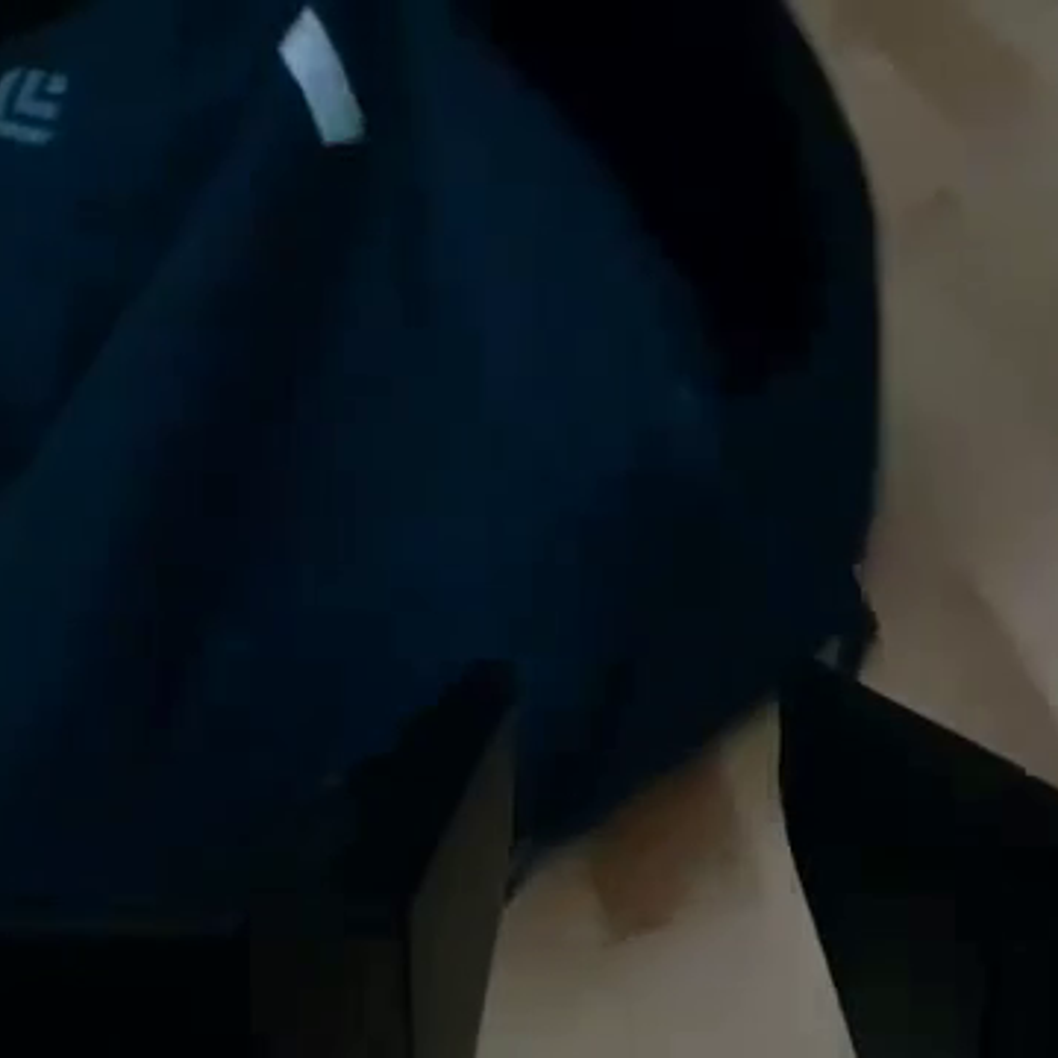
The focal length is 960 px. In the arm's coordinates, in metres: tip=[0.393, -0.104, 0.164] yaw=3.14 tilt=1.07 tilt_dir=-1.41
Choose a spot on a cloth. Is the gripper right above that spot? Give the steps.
Cloth: at (371, 292)
Where the gripper would land: (775, 1031)
Gap right in the picture ≈ -0.066 m
Gap up in the picture ≈ 0.151 m
Picture right, in the arm's axes = (cos(yaw), sin(yaw)) = (cos(3.14), sin(3.14)) = (-1.000, 0.002)
Picture up, in the arm's axes = (-sin(yaw), cos(yaw)) = (-0.002, -1.000)
Move = gap right × picture right + gap up × picture up = -0.066 × (-1.000, 0.002) + 0.151 × (-0.002, -1.000) = (0.066, -0.151) m
New position = tip + move = (0.393, -0.104) + (0.066, -0.151) = (0.459, -0.255) m
Distance to move = √(0.066² + (-0.151)²) = 0.165 m
Lined up (within 0.02 m)? 0.165 ≥ 0.02, so no
